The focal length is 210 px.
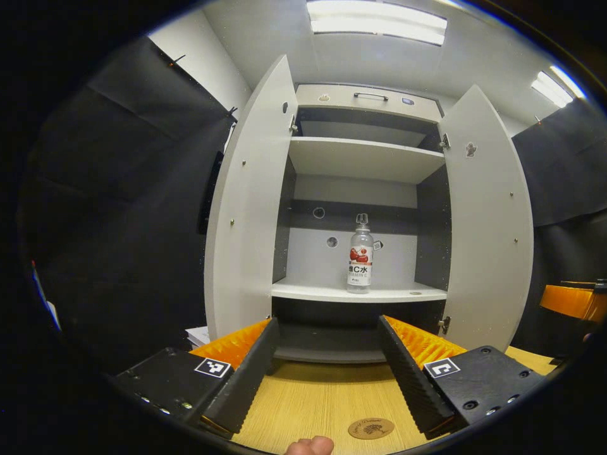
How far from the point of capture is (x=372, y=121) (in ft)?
1.852

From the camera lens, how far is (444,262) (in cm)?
44.8

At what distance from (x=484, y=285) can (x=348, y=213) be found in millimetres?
526

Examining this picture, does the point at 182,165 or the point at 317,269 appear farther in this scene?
the point at 182,165

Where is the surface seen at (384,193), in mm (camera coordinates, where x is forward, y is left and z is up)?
(710, -302, 150)

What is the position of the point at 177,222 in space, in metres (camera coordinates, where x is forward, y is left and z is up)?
(0.840, 0.612, 0.031)

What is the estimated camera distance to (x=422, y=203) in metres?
0.642

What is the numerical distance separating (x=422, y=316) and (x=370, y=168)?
1.924 ft

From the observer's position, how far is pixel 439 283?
0.459 m

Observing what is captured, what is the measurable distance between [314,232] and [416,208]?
40.8 centimetres

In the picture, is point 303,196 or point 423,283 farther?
point 303,196

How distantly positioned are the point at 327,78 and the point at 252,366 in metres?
2.848

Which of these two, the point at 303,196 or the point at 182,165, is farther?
the point at 182,165

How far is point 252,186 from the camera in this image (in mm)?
302

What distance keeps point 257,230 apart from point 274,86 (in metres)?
0.321

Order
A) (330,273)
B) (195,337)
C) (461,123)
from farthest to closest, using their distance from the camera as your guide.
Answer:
(330,273) → (195,337) → (461,123)

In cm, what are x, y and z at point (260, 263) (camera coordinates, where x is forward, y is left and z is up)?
(35.5, 7.9, -7.4)

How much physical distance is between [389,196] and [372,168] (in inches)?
6.07

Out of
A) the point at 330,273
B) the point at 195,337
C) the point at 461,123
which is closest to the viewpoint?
the point at 461,123

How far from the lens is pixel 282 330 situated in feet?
1.947

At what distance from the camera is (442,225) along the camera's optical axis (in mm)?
480

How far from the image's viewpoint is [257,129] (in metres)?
0.281

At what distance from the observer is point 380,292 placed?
0.473 m
